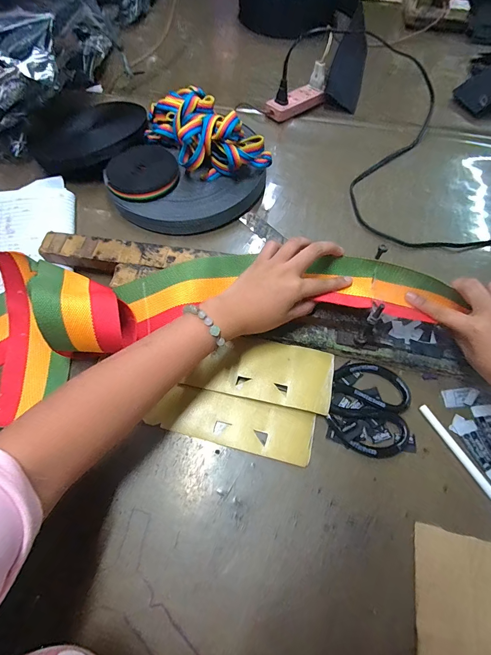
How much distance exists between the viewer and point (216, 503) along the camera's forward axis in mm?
332

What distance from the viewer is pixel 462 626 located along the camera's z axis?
28.7cm

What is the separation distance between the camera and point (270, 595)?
299 mm

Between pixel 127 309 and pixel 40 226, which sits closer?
pixel 127 309

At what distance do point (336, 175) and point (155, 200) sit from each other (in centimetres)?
31.2

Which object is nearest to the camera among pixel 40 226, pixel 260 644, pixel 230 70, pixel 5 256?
pixel 260 644

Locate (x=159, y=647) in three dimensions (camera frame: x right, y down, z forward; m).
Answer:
(-0.078, 0.288, 0.285)

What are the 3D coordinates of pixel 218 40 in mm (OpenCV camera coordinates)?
(-89, -962, 1058)

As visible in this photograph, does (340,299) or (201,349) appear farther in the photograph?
(340,299)

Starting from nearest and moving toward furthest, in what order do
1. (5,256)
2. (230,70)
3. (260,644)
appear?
(260,644) → (5,256) → (230,70)

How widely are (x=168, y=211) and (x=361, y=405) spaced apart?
38.5cm

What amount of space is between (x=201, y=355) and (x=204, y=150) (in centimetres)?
32.7

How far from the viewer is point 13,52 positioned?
1.462 ft

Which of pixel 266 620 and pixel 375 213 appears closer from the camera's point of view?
pixel 266 620

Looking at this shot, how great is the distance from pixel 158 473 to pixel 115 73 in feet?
2.482

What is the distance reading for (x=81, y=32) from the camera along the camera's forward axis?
594mm

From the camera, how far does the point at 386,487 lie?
1.111ft

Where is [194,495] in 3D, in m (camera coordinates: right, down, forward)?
(-0.054, 0.178, 0.336)

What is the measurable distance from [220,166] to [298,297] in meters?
0.286

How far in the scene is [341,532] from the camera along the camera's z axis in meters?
0.321

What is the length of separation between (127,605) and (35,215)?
1.651ft

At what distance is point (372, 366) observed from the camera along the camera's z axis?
1.265 feet

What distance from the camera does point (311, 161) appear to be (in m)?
0.570
